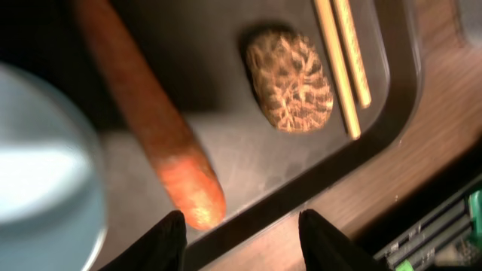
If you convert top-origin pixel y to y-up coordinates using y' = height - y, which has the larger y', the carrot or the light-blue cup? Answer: The carrot
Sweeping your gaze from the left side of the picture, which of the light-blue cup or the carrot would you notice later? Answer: The carrot
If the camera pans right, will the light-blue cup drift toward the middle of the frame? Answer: No
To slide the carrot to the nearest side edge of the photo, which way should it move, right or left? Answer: Left
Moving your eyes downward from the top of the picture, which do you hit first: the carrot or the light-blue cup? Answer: The carrot
